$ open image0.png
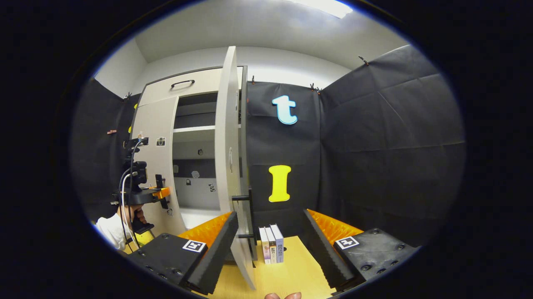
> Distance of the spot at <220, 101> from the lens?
0.184m.
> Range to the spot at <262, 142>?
0.900m.
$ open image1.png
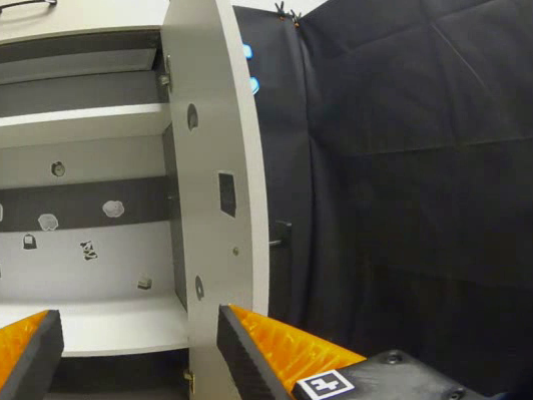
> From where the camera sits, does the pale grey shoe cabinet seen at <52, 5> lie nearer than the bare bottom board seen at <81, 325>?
Yep.
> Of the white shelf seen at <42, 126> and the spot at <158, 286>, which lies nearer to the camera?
The white shelf seen at <42, 126>.
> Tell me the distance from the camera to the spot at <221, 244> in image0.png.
0.079m.
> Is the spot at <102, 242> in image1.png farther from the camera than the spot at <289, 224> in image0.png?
Nope.
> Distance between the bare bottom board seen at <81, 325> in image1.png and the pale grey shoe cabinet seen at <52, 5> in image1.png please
0.695m.
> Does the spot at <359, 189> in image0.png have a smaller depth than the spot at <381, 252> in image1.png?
Yep.
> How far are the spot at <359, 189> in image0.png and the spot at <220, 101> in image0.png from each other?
0.841m.
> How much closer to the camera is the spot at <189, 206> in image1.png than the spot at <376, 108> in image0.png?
0.089m.
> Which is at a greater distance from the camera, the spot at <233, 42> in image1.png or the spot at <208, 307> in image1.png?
The spot at <208, 307> in image1.png.
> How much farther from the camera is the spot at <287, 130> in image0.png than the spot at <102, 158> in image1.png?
0.285m.
